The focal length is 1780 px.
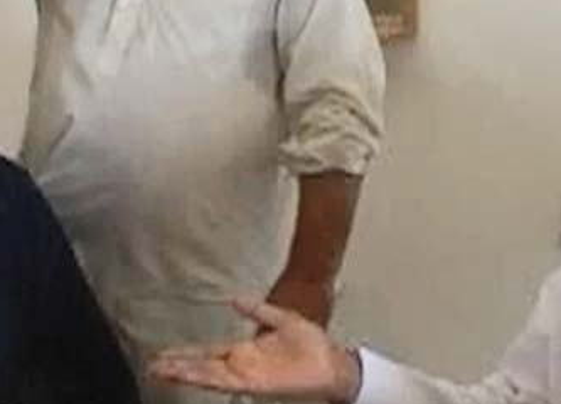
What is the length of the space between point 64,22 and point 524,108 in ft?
2.87

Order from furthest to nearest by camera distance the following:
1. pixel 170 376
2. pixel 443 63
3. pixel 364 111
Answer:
pixel 443 63 → pixel 364 111 → pixel 170 376

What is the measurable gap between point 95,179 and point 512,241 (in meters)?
0.88

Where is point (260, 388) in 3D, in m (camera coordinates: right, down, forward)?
(-0.02, 0.20, 1.97)

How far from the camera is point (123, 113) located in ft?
8.87

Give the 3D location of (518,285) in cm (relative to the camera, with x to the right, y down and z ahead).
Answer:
(43, 15, 325)

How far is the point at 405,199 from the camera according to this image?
3.43 m

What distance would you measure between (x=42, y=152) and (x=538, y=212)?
93 cm

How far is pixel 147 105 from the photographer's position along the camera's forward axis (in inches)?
106

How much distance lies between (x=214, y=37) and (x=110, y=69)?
0.17 m

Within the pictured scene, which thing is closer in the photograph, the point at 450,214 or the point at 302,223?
the point at 302,223

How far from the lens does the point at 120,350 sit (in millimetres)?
2672

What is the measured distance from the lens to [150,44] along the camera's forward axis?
8.84 ft

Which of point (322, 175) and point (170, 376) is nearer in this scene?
point (170, 376)

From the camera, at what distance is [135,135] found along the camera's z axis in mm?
2708

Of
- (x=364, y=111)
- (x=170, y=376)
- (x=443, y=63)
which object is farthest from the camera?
(x=443, y=63)

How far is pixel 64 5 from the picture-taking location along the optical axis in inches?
109

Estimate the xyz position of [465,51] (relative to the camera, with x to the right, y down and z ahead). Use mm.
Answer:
(338, -276, 3251)

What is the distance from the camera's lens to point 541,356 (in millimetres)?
2124

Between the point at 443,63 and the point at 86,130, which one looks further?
the point at 443,63

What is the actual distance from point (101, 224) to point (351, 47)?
1.58ft

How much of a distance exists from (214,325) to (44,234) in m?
0.31

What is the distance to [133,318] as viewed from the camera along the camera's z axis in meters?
2.79
